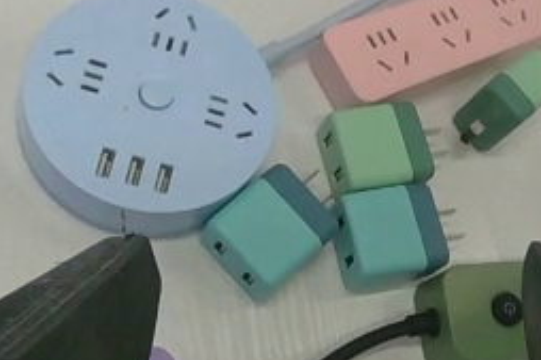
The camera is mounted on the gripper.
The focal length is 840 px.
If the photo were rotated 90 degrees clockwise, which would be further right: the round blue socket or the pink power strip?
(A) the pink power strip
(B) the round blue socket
(A)
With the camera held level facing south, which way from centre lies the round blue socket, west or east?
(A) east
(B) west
(A)
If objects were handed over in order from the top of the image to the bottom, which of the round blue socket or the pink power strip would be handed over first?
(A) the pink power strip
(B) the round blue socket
(A)
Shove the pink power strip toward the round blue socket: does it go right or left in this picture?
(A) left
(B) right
(A)
